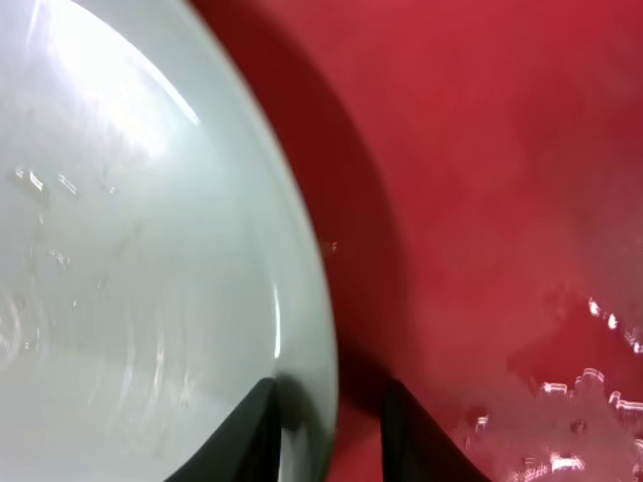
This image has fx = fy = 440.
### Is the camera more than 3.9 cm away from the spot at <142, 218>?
Yep.

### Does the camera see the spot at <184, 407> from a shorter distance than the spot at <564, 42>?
Nope.

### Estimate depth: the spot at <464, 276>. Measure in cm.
~8.8 cm.

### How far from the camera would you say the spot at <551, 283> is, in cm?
~8.6 cm.

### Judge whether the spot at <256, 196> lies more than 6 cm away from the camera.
Yep.

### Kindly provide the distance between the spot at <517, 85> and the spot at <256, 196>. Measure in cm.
~5.4 cm.

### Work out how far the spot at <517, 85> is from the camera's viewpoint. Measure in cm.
~7.8 cm.

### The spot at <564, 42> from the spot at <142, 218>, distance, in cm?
~8.9 cm.

